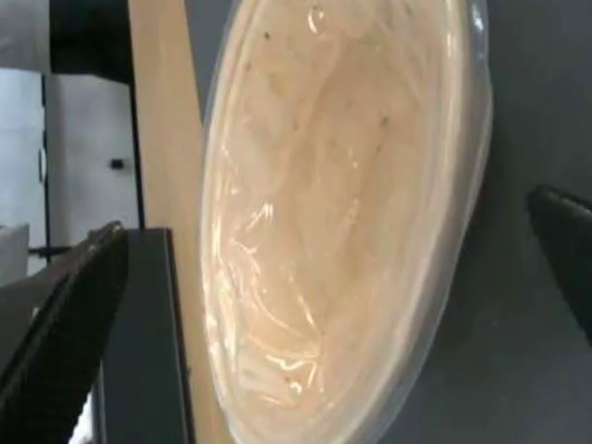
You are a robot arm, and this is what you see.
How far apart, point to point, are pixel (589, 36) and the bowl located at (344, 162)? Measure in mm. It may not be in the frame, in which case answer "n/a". about 102 mm
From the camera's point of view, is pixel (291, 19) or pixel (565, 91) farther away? pixel (291, 19)
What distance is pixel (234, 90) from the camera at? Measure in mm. about 234 mm
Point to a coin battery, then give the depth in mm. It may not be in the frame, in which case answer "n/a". n/a
